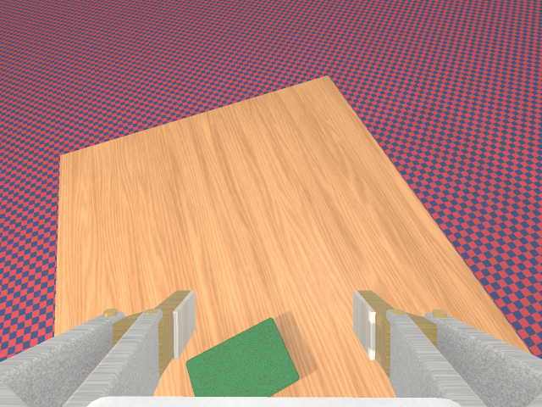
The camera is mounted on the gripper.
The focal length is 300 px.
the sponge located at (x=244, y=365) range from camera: 0.34 m
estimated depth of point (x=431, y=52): 1.71 m
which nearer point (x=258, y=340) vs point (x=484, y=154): point (x=258, y=340)
